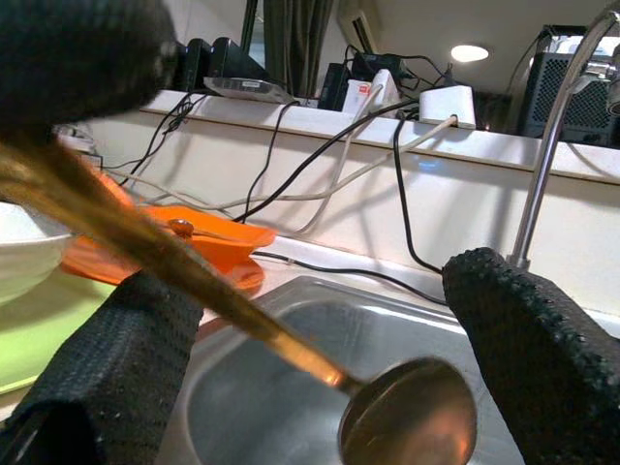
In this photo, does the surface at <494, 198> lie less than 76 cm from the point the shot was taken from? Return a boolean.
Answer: True
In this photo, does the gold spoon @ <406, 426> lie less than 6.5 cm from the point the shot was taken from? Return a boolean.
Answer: False
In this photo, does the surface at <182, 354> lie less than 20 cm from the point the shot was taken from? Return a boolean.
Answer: True
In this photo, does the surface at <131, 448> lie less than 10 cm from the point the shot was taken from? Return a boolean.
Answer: True
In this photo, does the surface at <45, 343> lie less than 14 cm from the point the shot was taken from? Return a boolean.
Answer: False
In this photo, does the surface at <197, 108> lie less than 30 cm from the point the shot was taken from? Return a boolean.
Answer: False
